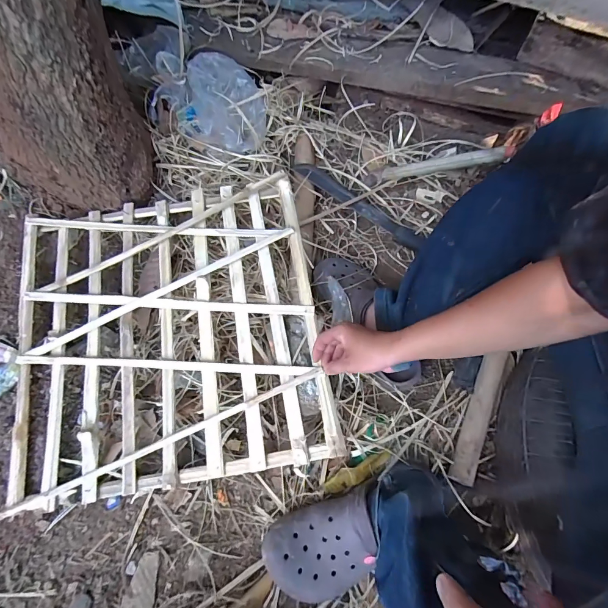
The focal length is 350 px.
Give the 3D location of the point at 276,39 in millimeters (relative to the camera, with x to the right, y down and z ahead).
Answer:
(-65, -620, 809)

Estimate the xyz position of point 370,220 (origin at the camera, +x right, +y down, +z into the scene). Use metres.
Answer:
(0.142, -0.179, 0.734)

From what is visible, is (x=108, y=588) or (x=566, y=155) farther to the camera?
(x=108, y=588)

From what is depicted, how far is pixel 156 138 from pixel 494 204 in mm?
683

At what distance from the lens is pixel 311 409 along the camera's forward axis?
535 millimetres

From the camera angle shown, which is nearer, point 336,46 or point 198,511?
point 198,511

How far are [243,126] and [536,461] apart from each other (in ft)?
2.696

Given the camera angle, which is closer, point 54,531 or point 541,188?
point 541,188

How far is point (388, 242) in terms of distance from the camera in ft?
2.470

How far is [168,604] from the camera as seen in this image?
47.3 cm

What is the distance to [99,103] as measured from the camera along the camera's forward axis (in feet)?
1.730

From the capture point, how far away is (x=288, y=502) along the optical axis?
539mm

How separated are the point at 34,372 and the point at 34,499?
8.09 inches

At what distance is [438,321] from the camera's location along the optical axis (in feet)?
1.359

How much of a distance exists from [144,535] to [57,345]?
337mm

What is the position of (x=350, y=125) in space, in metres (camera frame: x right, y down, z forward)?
(0.113, -0.433, 0.836)

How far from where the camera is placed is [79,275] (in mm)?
626

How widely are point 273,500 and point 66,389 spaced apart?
1.311ft

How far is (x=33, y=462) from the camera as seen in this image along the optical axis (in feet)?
1.796

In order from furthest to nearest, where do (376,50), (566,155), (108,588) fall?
(376,50), (108,588), (566,155)

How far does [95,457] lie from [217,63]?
0.834 m

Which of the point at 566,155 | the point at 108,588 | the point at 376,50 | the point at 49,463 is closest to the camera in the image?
the point at 566,155

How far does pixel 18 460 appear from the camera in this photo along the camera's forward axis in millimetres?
537
